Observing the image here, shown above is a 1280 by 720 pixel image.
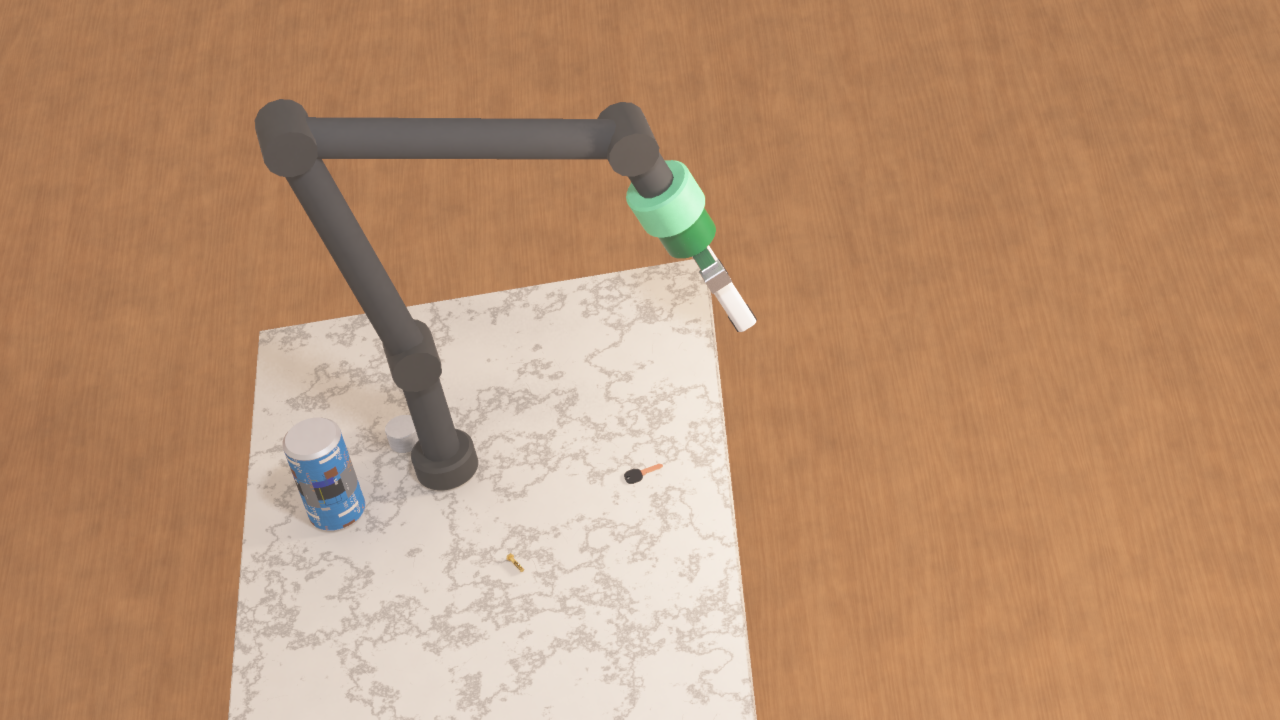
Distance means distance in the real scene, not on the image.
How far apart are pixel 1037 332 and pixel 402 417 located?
1.39 meters

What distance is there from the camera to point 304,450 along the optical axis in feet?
9.63

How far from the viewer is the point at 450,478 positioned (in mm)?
3010

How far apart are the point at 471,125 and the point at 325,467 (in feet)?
1.44

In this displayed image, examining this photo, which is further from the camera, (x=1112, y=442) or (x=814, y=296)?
(x=814, y=296)

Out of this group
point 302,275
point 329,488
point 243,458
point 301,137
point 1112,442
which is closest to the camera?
point 301,137

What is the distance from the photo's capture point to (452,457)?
118.60 inches

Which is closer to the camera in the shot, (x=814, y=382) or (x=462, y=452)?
(x=462, y=452)

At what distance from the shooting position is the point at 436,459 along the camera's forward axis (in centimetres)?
301.0

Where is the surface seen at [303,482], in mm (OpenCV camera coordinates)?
(-371, 135, 2958)

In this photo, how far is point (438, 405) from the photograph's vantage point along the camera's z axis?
2.96 meters

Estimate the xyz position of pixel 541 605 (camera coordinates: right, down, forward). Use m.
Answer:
(-0.106, 0.263, 2.873)

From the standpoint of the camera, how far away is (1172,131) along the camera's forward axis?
4442 mm

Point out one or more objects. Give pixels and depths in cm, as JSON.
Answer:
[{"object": "cylinder", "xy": [401, 434], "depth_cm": 307.0}]

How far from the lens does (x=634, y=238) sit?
4481 mm

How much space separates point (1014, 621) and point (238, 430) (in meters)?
1.32

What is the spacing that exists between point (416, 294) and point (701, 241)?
64.16 inches

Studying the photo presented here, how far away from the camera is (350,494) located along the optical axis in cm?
298.5
